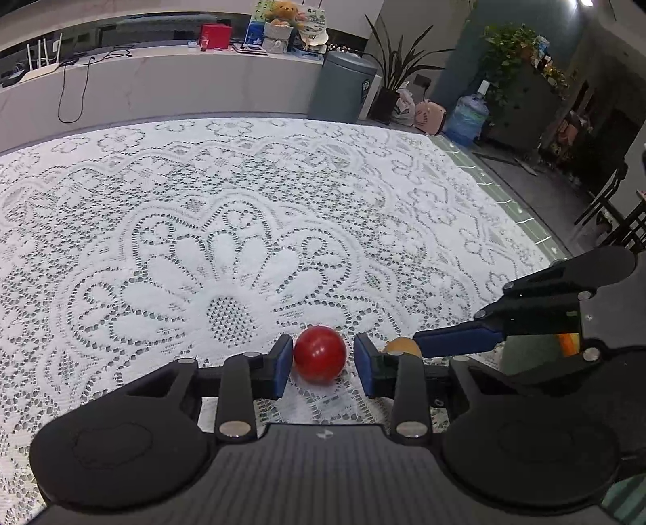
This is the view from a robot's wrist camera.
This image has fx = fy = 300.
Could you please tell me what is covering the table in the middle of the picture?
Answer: A white lace tablecloth
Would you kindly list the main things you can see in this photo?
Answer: I can see a black gripper, a round red fruit, a small yellowish-brown round object, a lace tablecloth, a grey bin, potted plants, a large clear water bottle and a white counter with various items on it.
How far away from the viewer does the point at [405, 371] sit (centimeters)?
Answer: 9.3
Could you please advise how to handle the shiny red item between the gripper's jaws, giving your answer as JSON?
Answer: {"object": "round red fruit", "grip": "gentle, from both sides", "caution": "avoid squeezing hard, as it may bruise or roll away"}
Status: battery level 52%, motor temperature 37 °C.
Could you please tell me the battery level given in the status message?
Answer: The battery level is 52%.
